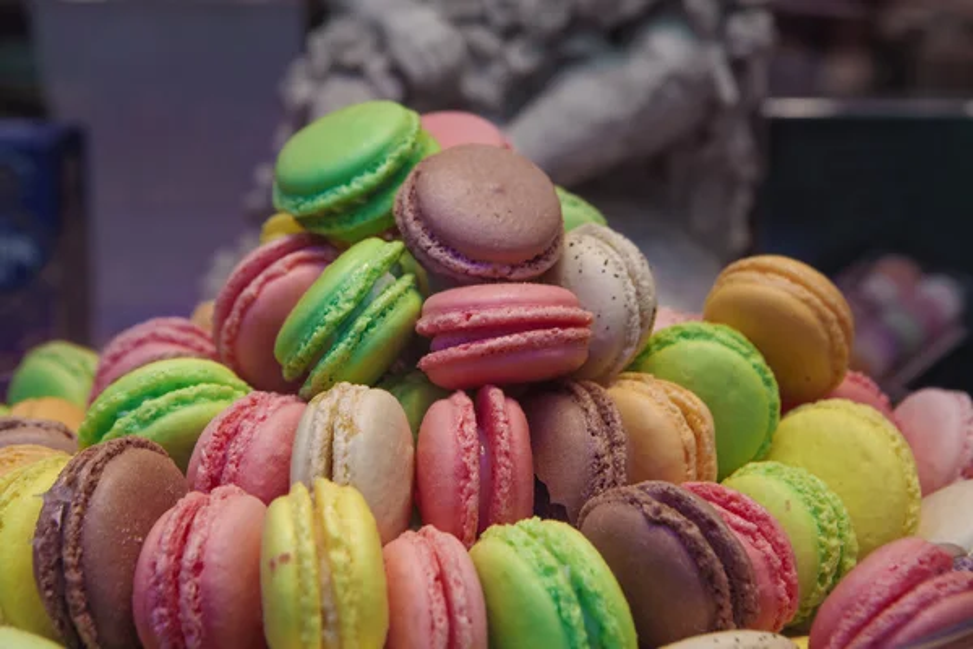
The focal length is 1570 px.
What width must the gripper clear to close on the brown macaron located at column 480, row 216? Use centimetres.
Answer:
4.4 cm.
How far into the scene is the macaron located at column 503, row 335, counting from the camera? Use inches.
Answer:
15.3 in.
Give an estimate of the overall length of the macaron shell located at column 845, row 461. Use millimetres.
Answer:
45 mm.
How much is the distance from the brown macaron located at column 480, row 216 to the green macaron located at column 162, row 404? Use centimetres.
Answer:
9.5 cm.
